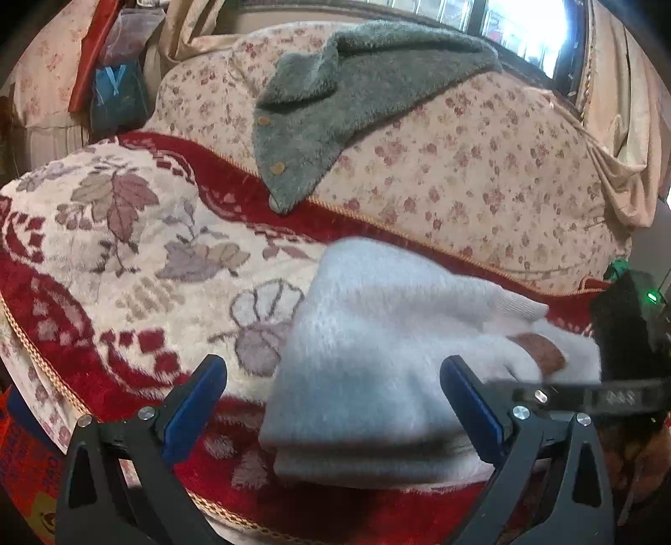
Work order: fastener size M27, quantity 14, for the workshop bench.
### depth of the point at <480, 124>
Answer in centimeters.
About 44.0cm

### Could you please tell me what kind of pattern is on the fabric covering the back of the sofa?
It has a pattern of small reddish flowers on a pale background.

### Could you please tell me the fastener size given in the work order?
The fastener size given in the work order is M27.

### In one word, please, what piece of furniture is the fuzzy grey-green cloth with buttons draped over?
Sofa

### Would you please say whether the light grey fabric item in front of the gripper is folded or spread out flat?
The light grey fabric item is folded into a bundle.

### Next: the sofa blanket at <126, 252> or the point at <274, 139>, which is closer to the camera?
The sofa blanket at <126, 252>

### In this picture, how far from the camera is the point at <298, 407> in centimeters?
About 13.6cm

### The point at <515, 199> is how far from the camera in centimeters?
About 47.9cm

